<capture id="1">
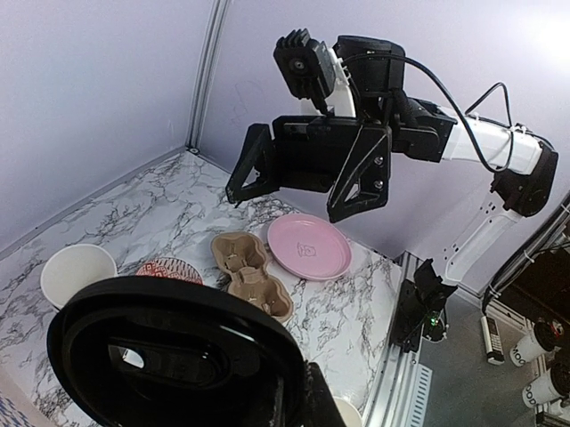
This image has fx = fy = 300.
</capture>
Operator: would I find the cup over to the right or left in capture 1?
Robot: left
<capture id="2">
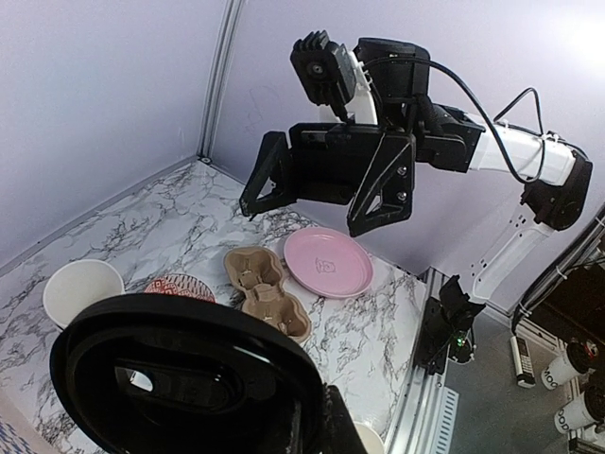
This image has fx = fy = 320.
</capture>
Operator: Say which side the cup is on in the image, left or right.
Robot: left
